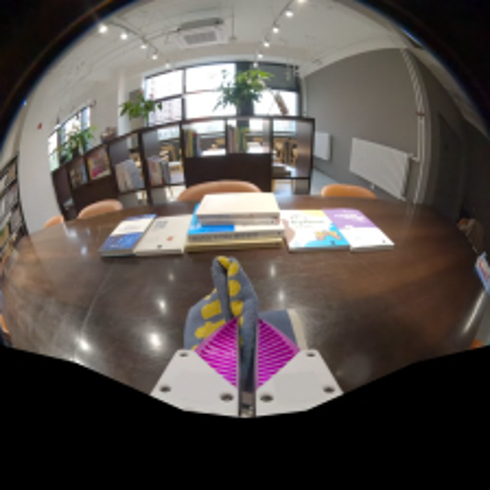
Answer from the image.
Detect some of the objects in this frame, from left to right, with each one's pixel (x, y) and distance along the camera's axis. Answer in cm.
orange chair: [101, 206], 85.1 cm
blue book: [127, 232], 55.1 cm
green potted plant: [141, 108], 130.1 cm
white book: [167, 235], 55.1 cm
orange chair: [195, 193], 86.3 cm
blue book: [197, 230], 50.0 cm
beige book: [215, 246], 50.2 cm
white book: [248, 206], 53.7 cm
green potted plant: [248, 86], 114.5 cm
dark wooden bookshelf: [257, 169], 147.5 cm
yellow blue book: [305, 230], 56.4 cm
white radiator: [322, 141], 400.0 cm
orange chair: [335, 189], 89.8 cm
purple white book: [362, 235], 53.3 cm
white radiator: [383, 167], 214.0 cm

